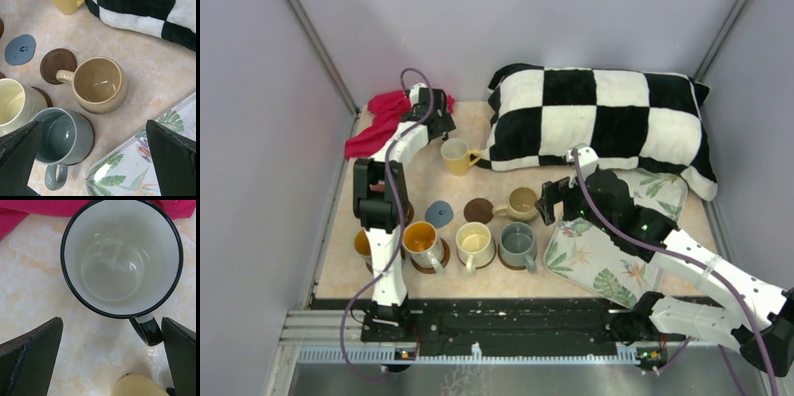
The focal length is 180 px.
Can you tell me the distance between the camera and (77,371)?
0.225 meters

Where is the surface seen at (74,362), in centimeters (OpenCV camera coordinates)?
(-2.9, 8.1, 22.4)

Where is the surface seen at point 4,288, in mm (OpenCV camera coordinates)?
(-112, -12, 220)

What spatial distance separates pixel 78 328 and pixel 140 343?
0.081 meters

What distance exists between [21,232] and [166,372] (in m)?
0.253

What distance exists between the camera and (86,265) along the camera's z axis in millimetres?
202

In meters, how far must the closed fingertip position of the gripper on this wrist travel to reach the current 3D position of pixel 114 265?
0.082

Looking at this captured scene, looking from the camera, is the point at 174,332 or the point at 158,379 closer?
the point at 174,332

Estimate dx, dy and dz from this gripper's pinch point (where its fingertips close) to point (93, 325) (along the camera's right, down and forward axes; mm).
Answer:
(-16, 15, 74)

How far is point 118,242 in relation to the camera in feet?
0.621

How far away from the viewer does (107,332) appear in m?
0.223

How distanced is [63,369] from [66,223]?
181 millimetres

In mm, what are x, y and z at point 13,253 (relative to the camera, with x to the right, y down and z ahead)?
(-101, -53, 219)

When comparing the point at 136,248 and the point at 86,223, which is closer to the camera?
the point at 86,223

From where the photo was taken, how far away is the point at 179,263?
0.435 ft

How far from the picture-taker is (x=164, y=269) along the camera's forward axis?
0.499ft

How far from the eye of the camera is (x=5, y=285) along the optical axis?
220mm

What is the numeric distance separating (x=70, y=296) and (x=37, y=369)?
12.6 centimetres

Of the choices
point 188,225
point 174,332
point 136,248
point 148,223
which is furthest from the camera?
point 188,225

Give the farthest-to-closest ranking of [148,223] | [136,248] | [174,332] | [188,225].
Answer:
[188,225]
[136,248]
[148,223]
[174,332]

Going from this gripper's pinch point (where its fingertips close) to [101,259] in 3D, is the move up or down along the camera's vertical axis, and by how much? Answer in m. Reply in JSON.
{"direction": "up", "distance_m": 0.064}

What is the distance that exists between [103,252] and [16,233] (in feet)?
0.355

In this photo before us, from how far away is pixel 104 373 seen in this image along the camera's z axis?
22.5 cm

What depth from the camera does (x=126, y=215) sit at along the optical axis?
0.484ft

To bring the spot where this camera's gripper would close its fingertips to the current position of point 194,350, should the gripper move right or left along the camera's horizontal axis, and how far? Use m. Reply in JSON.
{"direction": "right", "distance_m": 0.038}

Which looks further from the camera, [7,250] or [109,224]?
[7,250]

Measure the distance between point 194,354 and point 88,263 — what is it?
148mm
